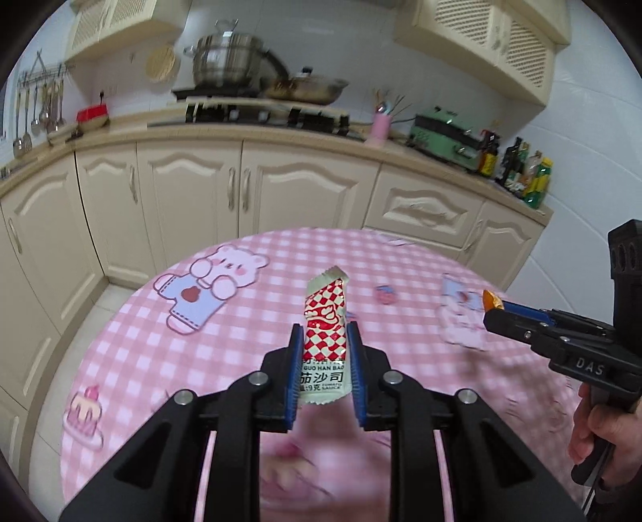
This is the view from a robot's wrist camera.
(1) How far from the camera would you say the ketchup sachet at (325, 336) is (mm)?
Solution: 126 mm
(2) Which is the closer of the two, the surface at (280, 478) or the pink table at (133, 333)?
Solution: The surface at (280, 478)
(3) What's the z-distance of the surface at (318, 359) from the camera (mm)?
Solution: 117 mm
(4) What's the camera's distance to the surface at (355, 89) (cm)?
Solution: 93.6 cm
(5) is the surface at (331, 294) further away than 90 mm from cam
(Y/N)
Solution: Y
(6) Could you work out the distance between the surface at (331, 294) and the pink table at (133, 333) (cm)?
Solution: 17.5 cm
